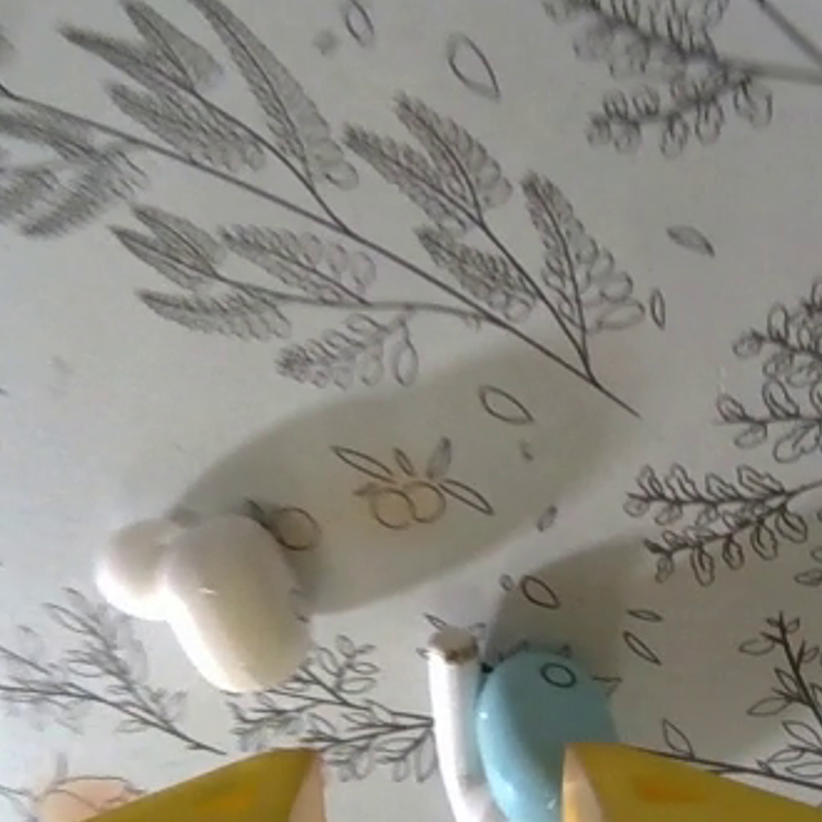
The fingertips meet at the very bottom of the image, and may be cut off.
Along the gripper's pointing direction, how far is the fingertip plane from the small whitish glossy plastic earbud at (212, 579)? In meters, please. In the pointing direction, the distance still to close between the jaws and the small whitish glossy plastic earbud at (212, 579) is 0.024 meters.
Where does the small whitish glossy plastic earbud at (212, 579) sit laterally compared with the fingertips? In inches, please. The sideways correction needed to align the end effector with the small whitish glossy plastic earbud at (212, 579) is 1.0 inches to the left.
